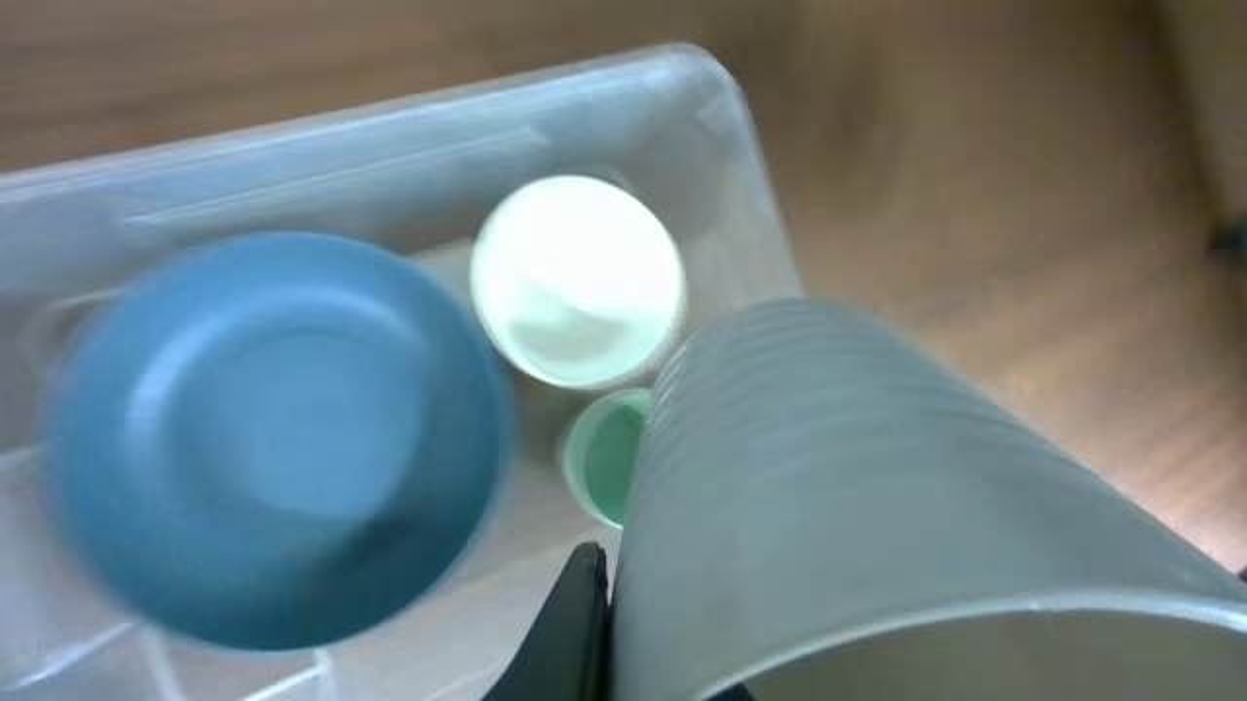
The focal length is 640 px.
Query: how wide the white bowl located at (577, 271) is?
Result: roughly 0.124 m
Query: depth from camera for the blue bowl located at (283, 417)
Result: roughly 0.348 m
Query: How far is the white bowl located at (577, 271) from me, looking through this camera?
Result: roughly 0.409 m
